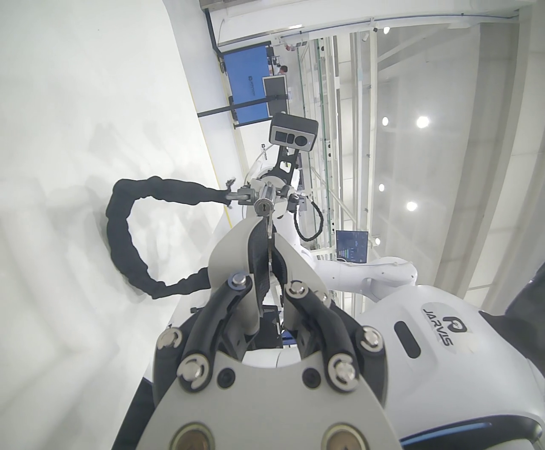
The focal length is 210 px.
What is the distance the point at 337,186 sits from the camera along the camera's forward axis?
16.860ft

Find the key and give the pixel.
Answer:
[270, 226]

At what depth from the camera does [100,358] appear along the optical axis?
205mm

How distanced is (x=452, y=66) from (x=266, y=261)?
191.57 inches

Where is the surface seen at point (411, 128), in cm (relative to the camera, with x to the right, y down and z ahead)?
(278.4, -198.0, 374.7)

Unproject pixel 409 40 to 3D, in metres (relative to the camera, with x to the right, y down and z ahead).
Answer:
(2.524, -3.359, 3.246)

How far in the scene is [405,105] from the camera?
3732 mm

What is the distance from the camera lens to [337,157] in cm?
483.0

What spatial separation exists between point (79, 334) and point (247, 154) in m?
4.175

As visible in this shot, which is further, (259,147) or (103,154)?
(259,147)

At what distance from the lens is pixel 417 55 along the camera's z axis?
3302 millimetres

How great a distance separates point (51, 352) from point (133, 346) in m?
0.105

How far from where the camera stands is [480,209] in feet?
11.032

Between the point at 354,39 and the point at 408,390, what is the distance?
530.0 cm

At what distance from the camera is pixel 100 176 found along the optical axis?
24.4 cm

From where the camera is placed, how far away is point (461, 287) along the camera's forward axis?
146.44 inches

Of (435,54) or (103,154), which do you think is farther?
(435,54)

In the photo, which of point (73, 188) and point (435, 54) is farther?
point (435, 54)
